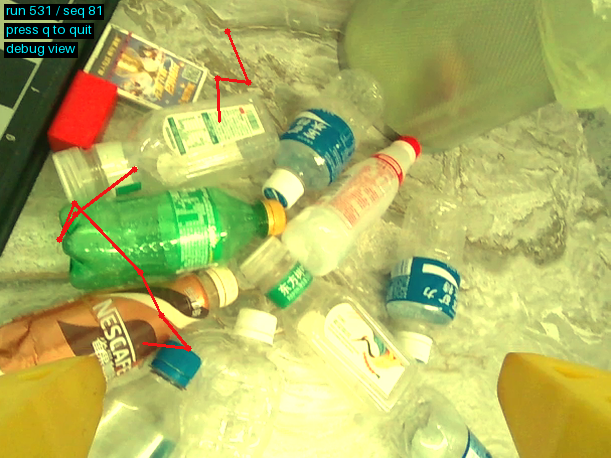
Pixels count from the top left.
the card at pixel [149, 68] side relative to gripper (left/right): Left.
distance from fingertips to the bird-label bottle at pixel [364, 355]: 226mm.
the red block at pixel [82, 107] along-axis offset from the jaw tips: 231mm.
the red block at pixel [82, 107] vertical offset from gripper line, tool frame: Up by 27mm.
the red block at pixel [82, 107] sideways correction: Left by 161mm.
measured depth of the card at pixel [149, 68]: 334mm.
